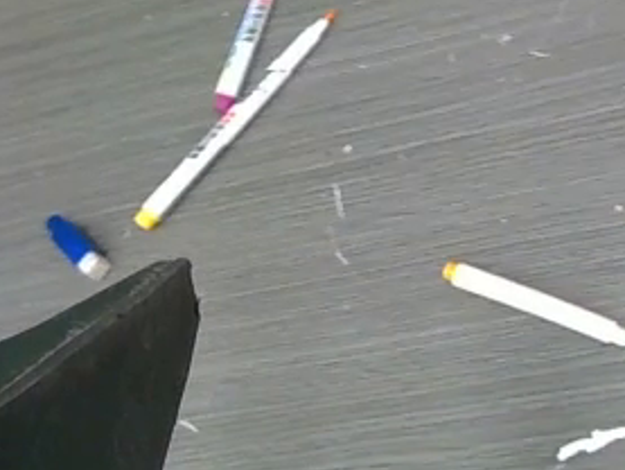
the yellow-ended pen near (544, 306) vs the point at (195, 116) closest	yellow-ended pen near (544, 306)
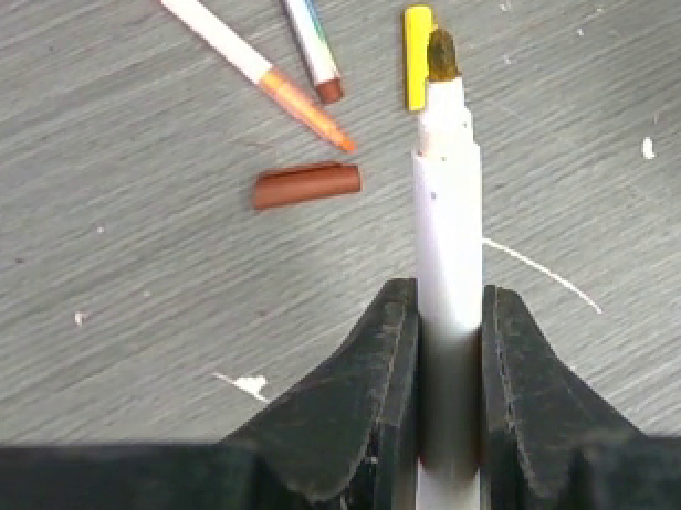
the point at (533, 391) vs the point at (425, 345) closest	point at (533, 391)
